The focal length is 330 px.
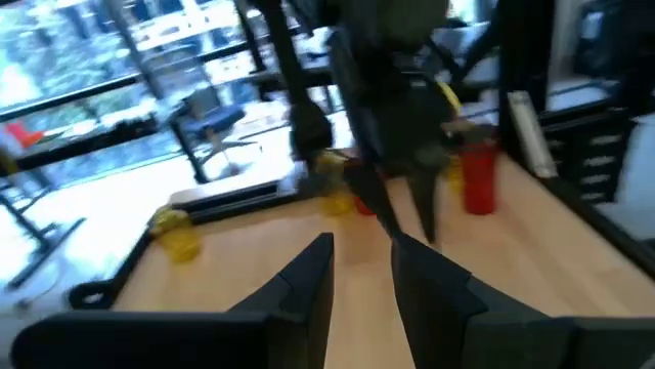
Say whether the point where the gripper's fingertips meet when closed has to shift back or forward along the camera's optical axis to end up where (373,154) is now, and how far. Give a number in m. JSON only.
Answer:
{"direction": "forward", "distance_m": 0.185}

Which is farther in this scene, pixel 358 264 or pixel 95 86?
pixel 95 86

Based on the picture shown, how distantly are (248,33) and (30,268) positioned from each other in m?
2.463

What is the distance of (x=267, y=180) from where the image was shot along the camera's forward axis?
2.339ft

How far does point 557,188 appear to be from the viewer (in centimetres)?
50.4

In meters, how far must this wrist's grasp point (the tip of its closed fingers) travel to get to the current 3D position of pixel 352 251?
0.401

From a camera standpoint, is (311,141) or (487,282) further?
(311,141)

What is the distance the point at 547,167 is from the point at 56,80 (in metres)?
3.688

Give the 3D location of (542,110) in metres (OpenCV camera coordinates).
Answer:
(0.418, -0.153, 0.646)

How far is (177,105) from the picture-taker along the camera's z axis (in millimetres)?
2025

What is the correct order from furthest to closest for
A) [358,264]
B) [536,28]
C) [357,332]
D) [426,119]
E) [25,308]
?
[25,308] > [536,28] > [358,264] > [357,332] > [426,119]

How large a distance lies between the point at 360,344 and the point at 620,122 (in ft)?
2.036

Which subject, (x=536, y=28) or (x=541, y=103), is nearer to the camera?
(x=536, y=28)

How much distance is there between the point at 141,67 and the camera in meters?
2.860

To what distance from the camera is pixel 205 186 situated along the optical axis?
2.555ft

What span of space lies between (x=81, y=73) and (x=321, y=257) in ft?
11.978

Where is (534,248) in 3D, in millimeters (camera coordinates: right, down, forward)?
(265, 79, 426)

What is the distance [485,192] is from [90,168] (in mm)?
3852

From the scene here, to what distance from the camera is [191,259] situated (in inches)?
22.86

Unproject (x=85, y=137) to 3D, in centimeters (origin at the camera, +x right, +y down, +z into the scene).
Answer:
(-132.0, -26.9, 176.7)

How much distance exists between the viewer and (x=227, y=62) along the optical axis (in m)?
2.951

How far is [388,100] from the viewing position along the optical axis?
0.922 feet

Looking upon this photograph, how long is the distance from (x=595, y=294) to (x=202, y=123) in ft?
8.082

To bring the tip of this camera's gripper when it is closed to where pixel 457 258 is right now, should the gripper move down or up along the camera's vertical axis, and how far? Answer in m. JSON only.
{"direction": "down", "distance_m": 0.076}

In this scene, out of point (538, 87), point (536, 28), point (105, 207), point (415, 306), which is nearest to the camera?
point (415, 306)

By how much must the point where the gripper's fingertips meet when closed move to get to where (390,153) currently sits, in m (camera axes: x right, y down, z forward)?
(0.040, -0.048, 0.168)

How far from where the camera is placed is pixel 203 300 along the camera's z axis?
0.490 m
